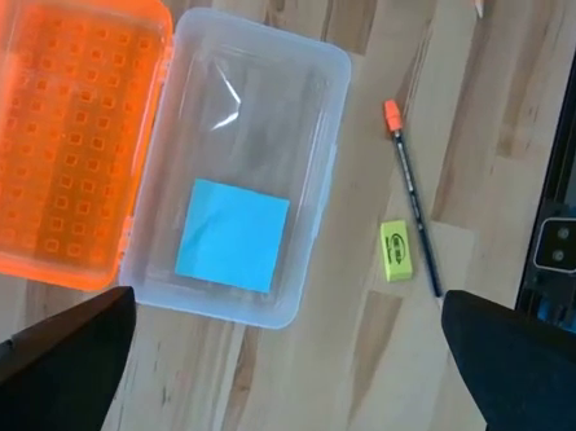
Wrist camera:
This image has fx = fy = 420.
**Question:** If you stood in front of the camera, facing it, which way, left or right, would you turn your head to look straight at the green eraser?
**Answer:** left

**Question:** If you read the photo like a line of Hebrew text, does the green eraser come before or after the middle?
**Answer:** before

